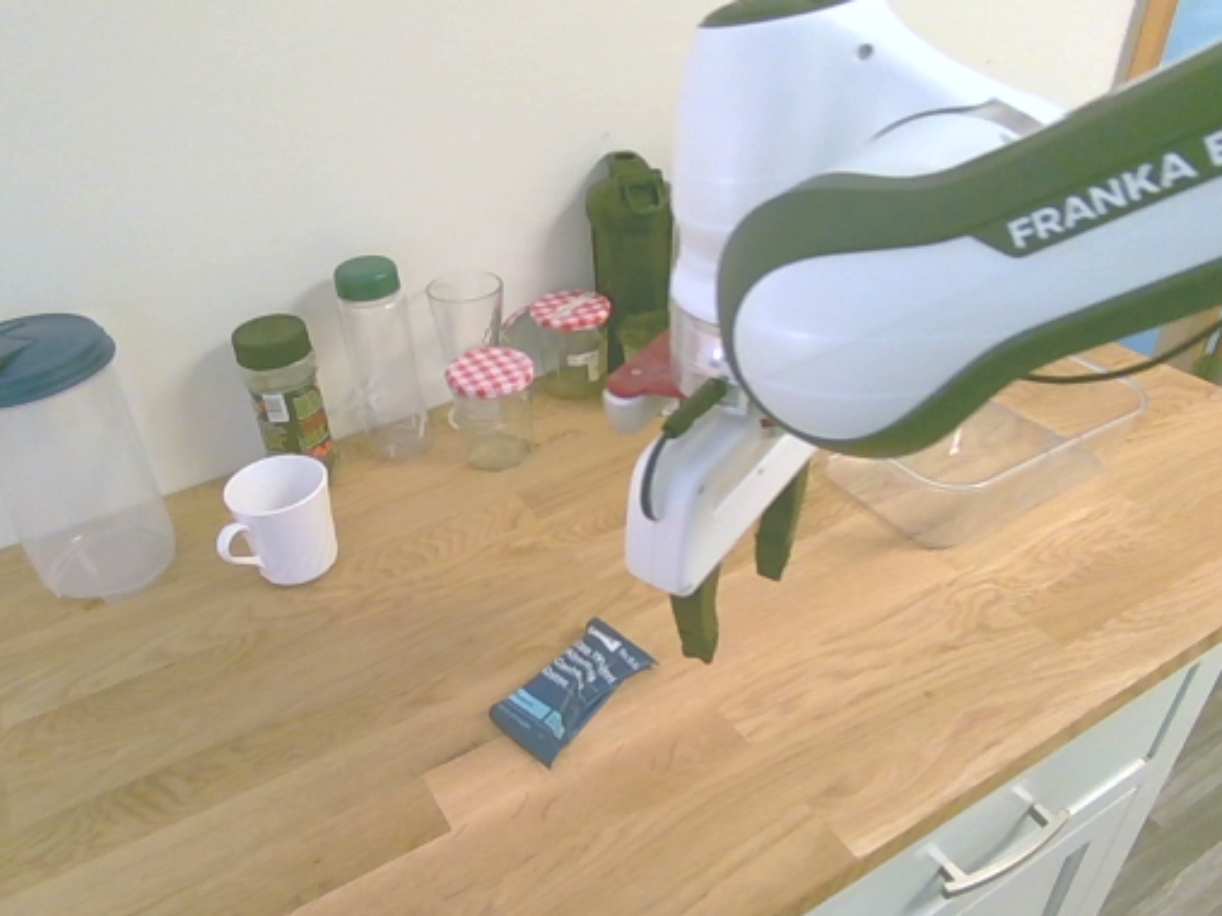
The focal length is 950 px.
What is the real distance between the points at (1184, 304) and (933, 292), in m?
0.063
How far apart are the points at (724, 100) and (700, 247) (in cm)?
6.5
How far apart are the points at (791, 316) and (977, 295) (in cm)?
5.5
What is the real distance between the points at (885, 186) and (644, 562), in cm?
22.8
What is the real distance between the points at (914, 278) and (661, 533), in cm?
19.8
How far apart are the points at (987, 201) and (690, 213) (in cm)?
16.8
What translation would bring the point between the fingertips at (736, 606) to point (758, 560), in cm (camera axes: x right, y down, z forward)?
1.9, -2.8, 2.4
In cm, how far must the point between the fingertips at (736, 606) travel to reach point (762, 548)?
4.4
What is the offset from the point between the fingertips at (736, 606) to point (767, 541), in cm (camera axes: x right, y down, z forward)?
2.2, -4.1, 0.9
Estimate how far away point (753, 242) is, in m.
0.320
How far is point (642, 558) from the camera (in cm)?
46.9
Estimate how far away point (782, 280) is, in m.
0.306
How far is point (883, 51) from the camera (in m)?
0.356
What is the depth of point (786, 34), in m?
0.356
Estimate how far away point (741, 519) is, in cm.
49.8
